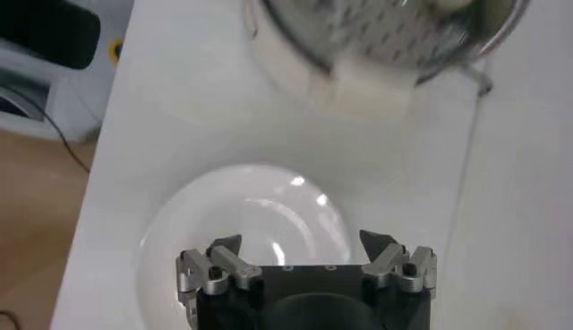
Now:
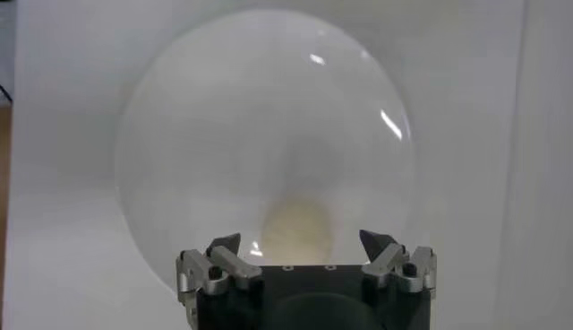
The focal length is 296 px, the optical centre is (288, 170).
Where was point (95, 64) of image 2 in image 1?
[135, 186]
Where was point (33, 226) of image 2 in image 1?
[76, 288]
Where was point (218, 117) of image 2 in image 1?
[210, 228]
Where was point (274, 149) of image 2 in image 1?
[246, 253]
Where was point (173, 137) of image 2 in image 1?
[177, 241]
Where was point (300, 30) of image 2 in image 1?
[275, 177]
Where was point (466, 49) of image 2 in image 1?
[409, 188]
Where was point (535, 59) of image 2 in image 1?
[468, 199]
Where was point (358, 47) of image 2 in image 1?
[316, 190]
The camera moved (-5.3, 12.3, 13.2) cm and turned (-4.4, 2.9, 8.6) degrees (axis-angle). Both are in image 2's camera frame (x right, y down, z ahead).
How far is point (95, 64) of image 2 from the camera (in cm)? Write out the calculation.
Same point in image 1: (135, 186)
Lens distortion: small
With the camera's turn undone = (135, 186) rotated by (4.4, -2.9, -8.6) degrees = (119, 188)
Shift in y = 188 − 64 = 124 px
Pixels from centre = 188 − 170 = 18 px
Depth = (focal length × move down − pixels from centre × move ahead) / shift = (296 × 12.3 − 18 × 13.2) / 124 = (3640.8 − 237.6) / 124 = 3403.2 / 124 = 27.4 cm
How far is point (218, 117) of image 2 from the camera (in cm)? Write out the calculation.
Same point in image 1: (210, 228)
Lens distortion: small
With the camera's turn undone = (210, 228) rotated by (4.4, -2.9, -8.6) degrees = (203, 217)
Shift in y = 217 − 117 = 100 px
Pixels from centre = 217 − 170 = 47 px
Depth = (focal length × move down − pixels from centre × move ahead) / shift = (296 × 12.3 − 47 × 13.2) / 100 = (3640.8 − 620.4) / 100 = 3020.4 / 100 = 30.2 cm
